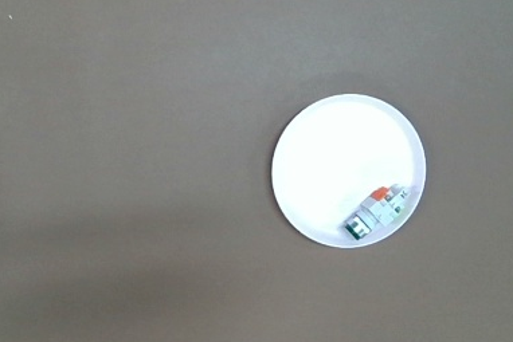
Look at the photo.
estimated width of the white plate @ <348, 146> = 18.4cm
